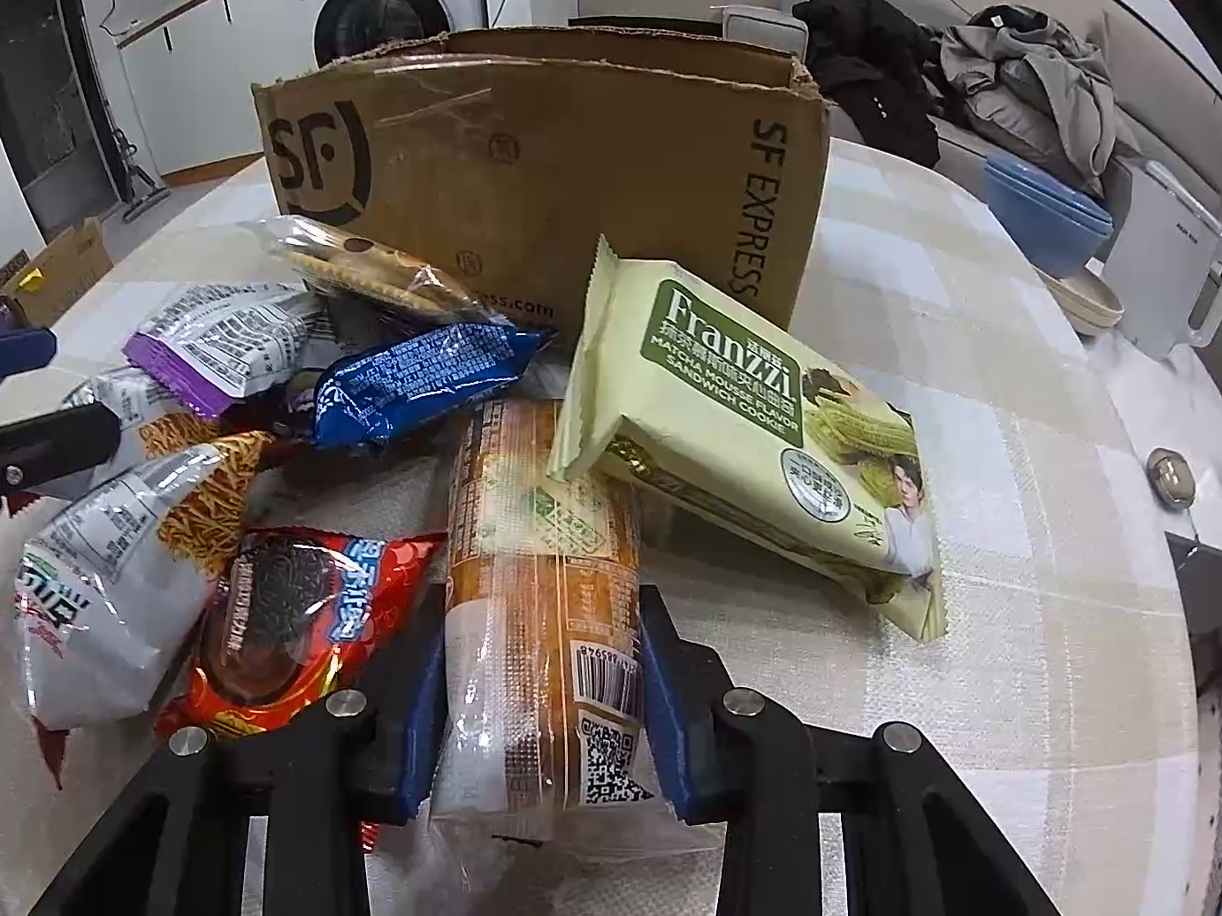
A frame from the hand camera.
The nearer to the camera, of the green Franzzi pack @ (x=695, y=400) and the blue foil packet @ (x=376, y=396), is the green Franzzi pack.
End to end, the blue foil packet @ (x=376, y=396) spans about 7.3 centimeters.
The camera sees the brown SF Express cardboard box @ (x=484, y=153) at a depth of 15.6 centimeters.
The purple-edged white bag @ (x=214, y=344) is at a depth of 15.4 centimeters.
